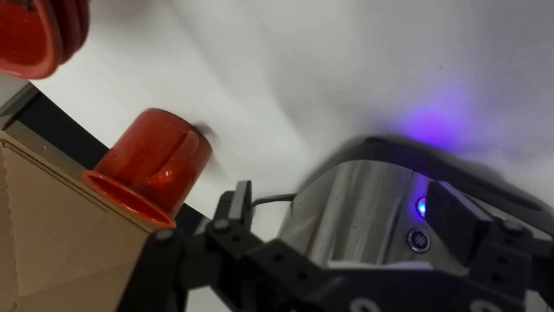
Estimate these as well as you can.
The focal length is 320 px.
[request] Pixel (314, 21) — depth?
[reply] Measured from the camera, pixel (314, 21) is 15.4 cm away.
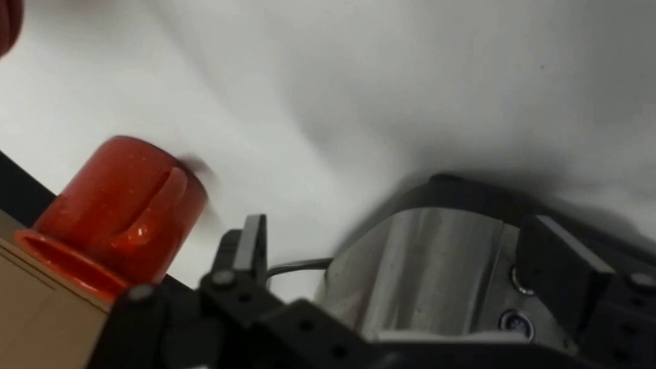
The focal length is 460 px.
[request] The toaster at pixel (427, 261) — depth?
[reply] Measured from the camera, the toaster at pixel (427, 261) is 16.6 cm away.
